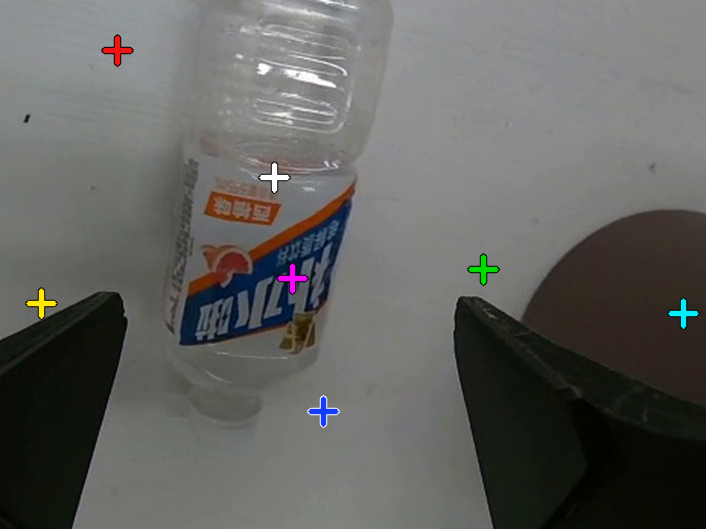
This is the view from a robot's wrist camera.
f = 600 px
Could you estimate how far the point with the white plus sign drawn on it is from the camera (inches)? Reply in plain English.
Maybe 7.9 inches.
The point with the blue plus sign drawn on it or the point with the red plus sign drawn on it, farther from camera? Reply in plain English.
The point with the blue plus sign drawn on it sits farther back.
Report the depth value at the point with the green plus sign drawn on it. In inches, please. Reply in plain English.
It's about 12.4 inches away.
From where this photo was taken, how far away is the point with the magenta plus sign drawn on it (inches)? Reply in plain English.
It's 8.5 inches away.
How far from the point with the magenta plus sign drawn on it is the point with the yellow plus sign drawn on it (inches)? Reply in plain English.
I'd say 4.9 inches.
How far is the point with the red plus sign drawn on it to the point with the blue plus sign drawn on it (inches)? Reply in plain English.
Roughly 8.0 inches in a straight line.
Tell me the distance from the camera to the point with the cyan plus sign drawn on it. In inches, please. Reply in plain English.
The depth is 9.9 inches.
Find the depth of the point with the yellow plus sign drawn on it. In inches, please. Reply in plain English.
10.1 inches or so.
